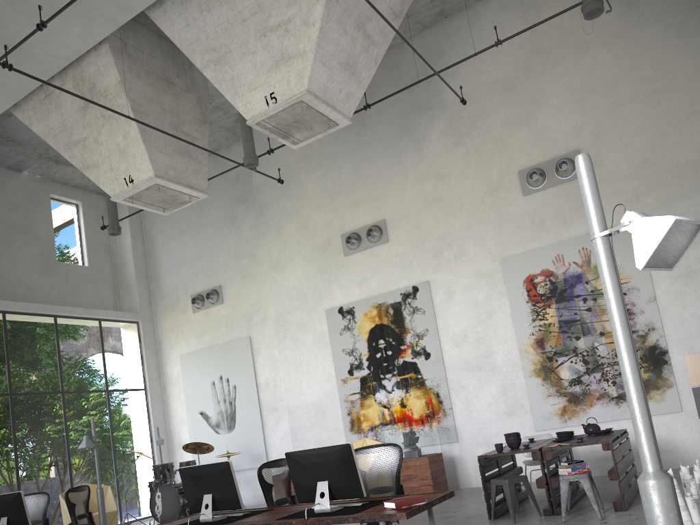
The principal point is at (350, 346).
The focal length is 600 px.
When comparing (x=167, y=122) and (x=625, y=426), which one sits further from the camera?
(x=167, y=122)

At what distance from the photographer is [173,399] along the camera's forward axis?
50.2 feet

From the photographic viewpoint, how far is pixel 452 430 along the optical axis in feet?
35.7

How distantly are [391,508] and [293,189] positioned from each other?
9.59 metres

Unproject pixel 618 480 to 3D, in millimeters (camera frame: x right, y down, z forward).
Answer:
(3003, 1498, 6703)

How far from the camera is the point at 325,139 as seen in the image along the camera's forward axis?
1255 centimetres

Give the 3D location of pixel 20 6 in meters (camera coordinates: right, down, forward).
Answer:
(-4.55, -4.69, 8.29)

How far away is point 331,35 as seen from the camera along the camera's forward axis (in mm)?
8059

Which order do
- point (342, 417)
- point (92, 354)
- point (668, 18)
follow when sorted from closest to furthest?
point (668, 18), point (342, 417), point (92, 354)

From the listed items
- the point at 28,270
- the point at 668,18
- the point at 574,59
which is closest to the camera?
the point at 668,18

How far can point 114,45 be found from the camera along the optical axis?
30.9 feet

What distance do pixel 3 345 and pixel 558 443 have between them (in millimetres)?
29873

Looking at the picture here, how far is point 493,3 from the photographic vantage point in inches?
423

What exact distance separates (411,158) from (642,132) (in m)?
4.02

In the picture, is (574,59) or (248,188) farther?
(248,188)

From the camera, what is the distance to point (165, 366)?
15468 mm

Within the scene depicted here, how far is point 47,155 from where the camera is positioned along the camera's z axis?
13688mm

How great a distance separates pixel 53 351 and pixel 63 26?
26.7m

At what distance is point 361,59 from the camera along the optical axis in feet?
28.6

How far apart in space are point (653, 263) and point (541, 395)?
5.87 m

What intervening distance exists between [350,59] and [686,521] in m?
7.47

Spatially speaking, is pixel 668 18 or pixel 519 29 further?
pixel 519 29

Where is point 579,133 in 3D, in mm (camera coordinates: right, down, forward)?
(3788, -3508, 9917)
